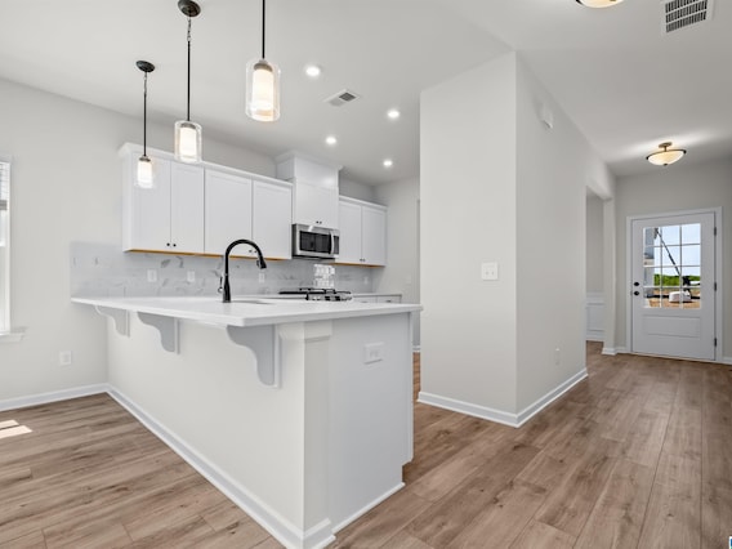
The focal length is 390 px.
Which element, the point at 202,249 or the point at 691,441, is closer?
the point at 691,441

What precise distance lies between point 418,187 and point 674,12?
368cm

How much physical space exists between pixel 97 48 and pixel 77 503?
9.42ft

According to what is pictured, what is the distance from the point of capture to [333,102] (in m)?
3.56

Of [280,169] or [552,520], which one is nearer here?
[552,520]

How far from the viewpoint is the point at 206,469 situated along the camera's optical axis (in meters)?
2.01

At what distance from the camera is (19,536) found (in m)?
1.53

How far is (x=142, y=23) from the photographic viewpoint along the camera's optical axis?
2.44 meters

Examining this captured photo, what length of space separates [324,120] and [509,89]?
1.82 metres

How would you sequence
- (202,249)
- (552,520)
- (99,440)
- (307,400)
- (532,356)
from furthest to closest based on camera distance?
(202,249)
(532,356)
(99,440)
(552,520)
(307,400)

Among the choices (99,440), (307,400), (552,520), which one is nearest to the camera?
(307,400)

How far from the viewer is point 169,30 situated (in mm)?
2506

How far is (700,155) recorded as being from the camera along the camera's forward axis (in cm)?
523

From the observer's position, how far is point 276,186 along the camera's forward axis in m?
4.63

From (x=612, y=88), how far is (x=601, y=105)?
1.01ft

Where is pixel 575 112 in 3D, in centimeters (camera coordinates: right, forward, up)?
(203, 389, 157)

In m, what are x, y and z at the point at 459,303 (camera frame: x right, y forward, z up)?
(0.74, 3.14, -0.23)

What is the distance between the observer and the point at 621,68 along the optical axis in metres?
3.13

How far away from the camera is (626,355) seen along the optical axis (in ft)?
19.1

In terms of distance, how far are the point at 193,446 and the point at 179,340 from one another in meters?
0.60

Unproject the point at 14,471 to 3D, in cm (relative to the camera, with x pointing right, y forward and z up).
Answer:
(-193, 206, -108)

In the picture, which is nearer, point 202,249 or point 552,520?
point 552,520

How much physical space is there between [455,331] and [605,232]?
425 centimetres
